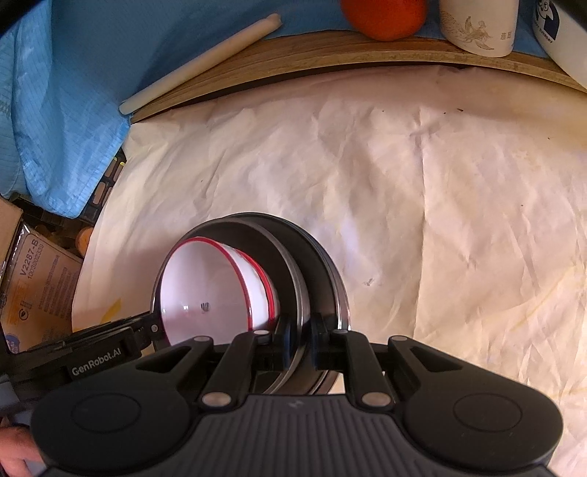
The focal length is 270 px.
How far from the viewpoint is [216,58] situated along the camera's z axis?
0.733 ft

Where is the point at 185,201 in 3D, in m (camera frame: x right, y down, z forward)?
(-0.125, -0.059, 0.280)

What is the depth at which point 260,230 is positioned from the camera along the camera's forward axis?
146mm

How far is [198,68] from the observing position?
9.07 inches

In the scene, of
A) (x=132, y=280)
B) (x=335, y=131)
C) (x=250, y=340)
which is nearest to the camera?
(x=250, y=340)

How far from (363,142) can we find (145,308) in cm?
27.6

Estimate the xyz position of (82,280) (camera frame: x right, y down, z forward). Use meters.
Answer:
(-0.290, 0.035, 0.281)

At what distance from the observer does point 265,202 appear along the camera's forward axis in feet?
0.790

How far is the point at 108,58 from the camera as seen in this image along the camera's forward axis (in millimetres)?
201

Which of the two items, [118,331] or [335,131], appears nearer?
[118,331]

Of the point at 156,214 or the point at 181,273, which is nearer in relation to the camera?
the point at 181,273

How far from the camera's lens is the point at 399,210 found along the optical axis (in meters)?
0.192

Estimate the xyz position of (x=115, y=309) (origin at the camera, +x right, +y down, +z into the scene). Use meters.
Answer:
(-0.224, 0.067, 0.274)

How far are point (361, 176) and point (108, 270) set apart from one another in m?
0.322

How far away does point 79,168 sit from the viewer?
264mm

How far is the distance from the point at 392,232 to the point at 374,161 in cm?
6.3

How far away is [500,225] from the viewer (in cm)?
16.0

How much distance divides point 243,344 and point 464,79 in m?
0.280

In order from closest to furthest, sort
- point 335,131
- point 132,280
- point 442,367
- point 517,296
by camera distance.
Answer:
point 442,367 → point 517,296 → point 335,131 → point 132,280

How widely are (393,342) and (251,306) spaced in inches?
2.56

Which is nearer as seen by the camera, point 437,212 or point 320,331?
point 320,331

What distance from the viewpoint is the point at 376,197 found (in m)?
0.201

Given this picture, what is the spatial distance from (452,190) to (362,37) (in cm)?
15.1
